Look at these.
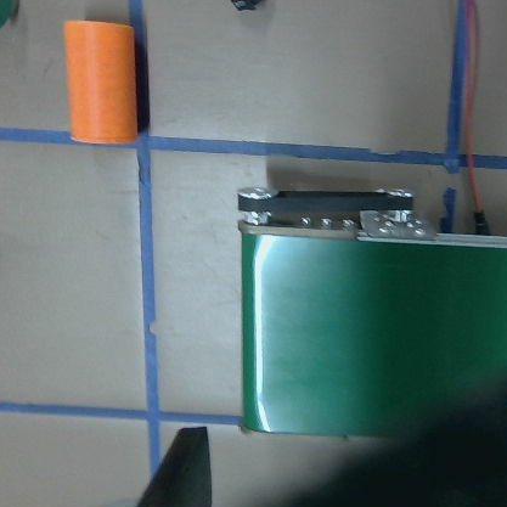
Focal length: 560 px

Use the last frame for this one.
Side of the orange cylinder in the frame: left.
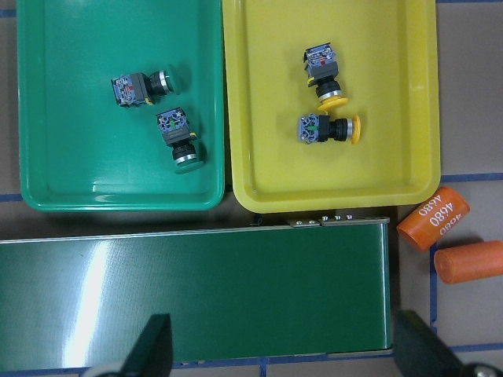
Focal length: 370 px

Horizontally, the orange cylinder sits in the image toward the right.
